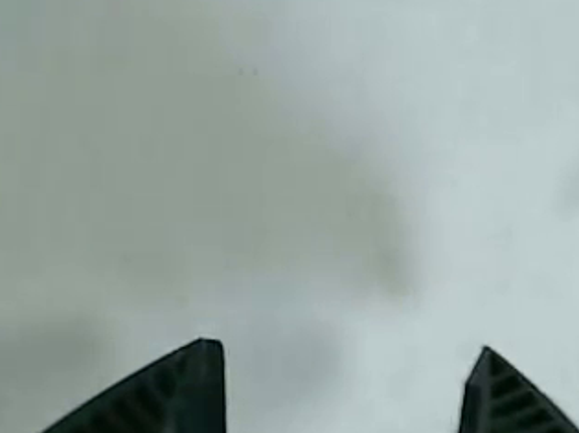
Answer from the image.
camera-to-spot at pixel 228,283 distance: 142mm
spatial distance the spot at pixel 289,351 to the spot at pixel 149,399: 34mm
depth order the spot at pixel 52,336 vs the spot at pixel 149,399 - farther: the spot at pixel 52,336
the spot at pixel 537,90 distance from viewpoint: 146mm
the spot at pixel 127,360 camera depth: 140mm
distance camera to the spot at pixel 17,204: 138mm
